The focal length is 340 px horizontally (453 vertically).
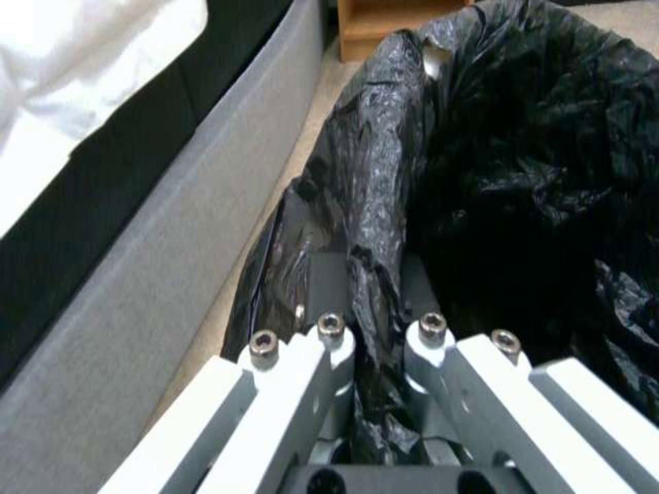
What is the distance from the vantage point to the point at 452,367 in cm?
8.5

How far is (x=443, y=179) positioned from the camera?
0.595 ft

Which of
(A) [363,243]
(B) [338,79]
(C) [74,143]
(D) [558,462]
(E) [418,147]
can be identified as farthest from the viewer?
(B) [338,79]

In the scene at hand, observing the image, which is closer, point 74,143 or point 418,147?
point 418,147

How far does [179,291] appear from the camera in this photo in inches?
18.48

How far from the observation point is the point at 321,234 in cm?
13.8

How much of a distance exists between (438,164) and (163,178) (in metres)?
0.396

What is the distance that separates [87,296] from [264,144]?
403mm

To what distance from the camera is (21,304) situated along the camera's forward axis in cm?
28.5

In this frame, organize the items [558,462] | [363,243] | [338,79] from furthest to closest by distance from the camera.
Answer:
[338,79] > [363,243] > [558,462]

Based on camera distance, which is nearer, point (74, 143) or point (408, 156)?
point (408, 156)

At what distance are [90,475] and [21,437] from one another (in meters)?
0.088

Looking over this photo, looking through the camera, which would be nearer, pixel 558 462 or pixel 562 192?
pixel 558 462

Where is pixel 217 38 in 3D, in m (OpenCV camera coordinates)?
(-0.188, -0.261, 0.560)

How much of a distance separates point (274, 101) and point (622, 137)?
63.4 cm

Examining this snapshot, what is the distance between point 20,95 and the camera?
23.9cm

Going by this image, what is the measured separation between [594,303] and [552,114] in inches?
3.49

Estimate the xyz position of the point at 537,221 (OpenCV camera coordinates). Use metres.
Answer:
(0.119, -0.010, 0.190)

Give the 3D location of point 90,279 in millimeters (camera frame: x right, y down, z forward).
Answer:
(-251, 27, 351)

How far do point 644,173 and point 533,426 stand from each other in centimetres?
16.1

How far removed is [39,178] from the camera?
25.4 cm

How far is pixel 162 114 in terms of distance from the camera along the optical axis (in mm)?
445

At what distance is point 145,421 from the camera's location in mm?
428
